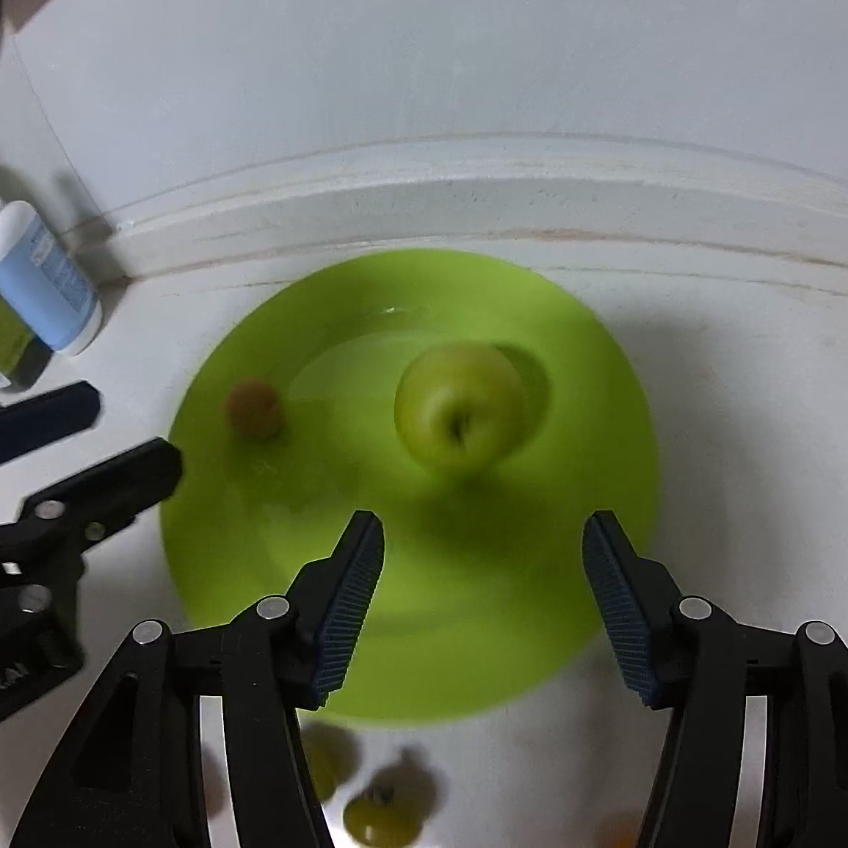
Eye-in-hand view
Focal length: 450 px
How wide is the green apple where the fingers would close on it (millimeters)? Format: JSON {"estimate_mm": 49}
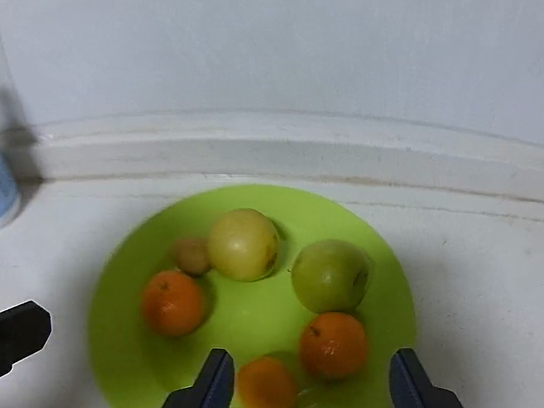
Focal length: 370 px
How wide is the orange at pixel (334, 349) where the fingers would close on it (millimeters)? Format: JSON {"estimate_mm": 39}
